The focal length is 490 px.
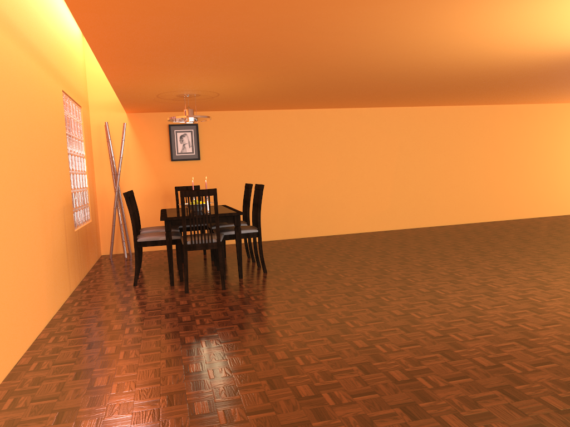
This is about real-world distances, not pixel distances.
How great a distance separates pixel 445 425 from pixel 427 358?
61cm

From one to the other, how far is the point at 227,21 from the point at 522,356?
2217 millimetres

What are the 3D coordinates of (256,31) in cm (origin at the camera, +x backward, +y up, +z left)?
(-284, 105, 16)

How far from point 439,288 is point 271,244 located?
2.94 meters

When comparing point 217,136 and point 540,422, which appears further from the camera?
point 217,136

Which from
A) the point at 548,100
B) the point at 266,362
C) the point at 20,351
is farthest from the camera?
the point at 548,100

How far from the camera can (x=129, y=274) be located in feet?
15.5

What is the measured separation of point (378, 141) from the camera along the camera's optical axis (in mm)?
6827

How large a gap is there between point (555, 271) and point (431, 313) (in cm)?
157

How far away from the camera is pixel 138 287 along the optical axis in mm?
4126

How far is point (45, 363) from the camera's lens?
249 centimetres

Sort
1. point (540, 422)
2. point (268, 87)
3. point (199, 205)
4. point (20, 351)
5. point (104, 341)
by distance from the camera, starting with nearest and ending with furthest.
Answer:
point (540, 422) → point (20, 351) → point (104, 341) → point (199, 205) → point (268, 87)

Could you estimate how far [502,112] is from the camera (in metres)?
7.27

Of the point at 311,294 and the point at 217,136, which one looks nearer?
the point at 311,294

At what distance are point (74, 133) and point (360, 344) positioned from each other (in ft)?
12.0

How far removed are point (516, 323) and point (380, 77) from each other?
2.61 metres

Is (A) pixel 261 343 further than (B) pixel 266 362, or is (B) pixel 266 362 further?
(A) pixel 261 343

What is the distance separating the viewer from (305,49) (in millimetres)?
3320

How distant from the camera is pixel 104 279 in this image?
453 cm

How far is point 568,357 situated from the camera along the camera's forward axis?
2.22 m

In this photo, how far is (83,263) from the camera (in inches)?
186

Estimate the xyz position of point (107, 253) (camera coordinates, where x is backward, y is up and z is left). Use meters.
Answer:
(-6.06, -0.49, 2.19)

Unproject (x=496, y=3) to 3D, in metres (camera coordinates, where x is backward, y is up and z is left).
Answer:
(-2.57, 1.09, -1.10)
